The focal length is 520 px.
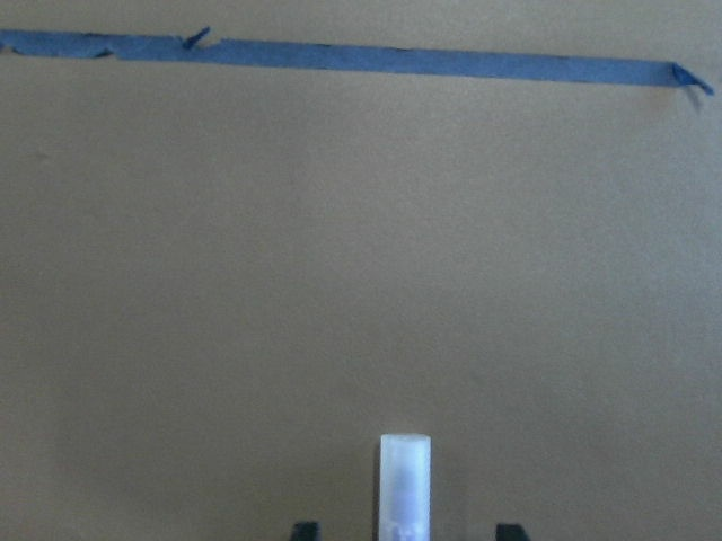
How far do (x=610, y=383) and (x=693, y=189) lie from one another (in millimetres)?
77

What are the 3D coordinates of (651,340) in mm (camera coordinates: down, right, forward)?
(25, 99, 179)

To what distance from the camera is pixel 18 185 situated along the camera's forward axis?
0.180m

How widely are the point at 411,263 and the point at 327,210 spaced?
3.5 centimetres

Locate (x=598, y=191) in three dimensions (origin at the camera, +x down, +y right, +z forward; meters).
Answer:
(-0.028, 0.084, 0.186)

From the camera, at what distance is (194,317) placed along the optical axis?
0.576 feet

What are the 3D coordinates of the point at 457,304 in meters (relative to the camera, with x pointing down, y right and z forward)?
(0.012, 0.033, 0.179)

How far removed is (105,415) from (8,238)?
69 mm

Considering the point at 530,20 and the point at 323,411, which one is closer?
the point at 323,411

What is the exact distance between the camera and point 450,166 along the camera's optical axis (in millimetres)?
186

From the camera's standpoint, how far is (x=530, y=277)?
0.594 feet

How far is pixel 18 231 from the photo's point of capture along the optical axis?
0.178 metres

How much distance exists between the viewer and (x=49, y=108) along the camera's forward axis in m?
0.185

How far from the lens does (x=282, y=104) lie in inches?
7.39

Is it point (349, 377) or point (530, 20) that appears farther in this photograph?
point (530, 20)

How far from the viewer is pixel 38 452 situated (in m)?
0.167

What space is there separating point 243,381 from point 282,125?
0.090m

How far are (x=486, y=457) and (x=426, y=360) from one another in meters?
0.037

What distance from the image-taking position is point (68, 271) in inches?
6.94

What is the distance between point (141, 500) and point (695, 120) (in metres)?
0.234
